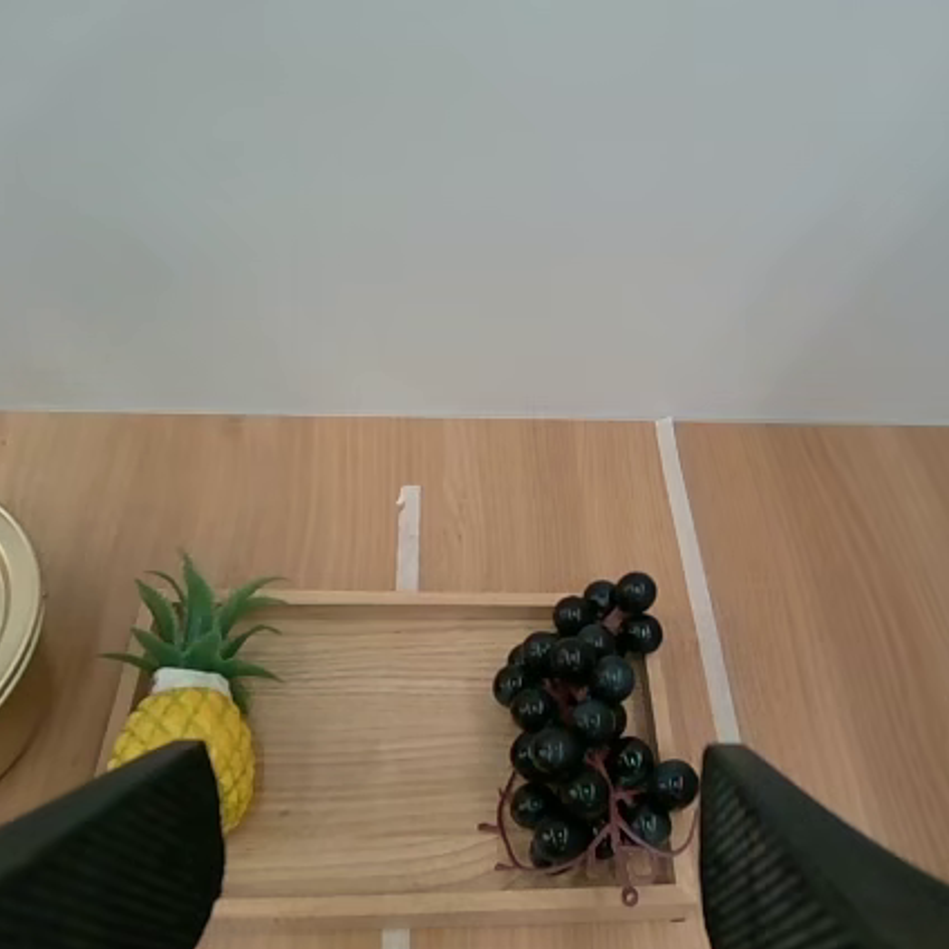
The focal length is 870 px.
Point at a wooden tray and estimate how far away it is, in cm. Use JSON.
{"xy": [383, 735], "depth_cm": 41.4}
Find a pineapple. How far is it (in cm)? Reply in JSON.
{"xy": [195, 701], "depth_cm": 35.9}
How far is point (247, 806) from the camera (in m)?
0.388
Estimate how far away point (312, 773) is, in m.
0.400
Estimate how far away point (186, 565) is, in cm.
39.2
